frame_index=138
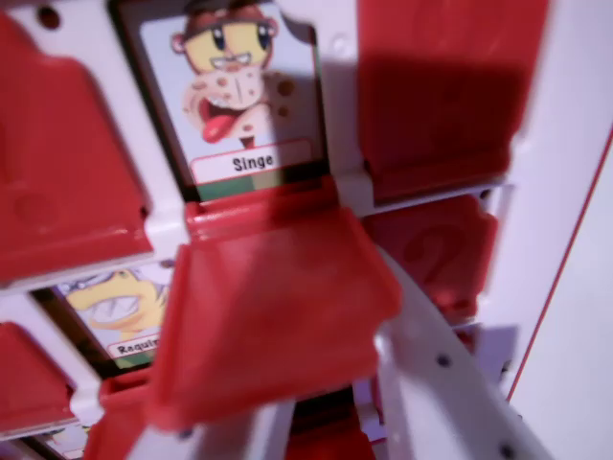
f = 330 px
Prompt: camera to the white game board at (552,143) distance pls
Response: 0.058 m

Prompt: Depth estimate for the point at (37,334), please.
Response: 0.063 m

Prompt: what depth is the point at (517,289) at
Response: 0.078 m

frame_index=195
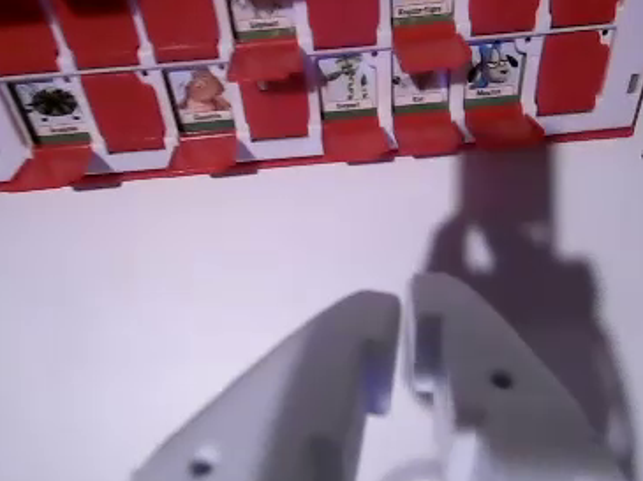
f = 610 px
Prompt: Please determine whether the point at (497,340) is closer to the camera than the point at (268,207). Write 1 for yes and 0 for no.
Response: 1

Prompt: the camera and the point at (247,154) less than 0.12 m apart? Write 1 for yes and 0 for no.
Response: 0

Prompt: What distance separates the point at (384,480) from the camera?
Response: 0.273 m

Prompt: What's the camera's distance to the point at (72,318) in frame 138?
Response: 0.068 m

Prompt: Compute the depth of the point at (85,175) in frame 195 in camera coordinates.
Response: 0.282 m

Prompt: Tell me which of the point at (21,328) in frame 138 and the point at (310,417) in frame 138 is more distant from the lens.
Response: the point at (310,417) in frame 138

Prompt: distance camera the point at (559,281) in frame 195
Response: 0.279 m

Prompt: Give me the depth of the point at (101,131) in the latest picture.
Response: 0.263 m

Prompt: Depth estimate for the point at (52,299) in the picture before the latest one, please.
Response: 0.065 m

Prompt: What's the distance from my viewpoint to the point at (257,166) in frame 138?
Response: 0.059 m

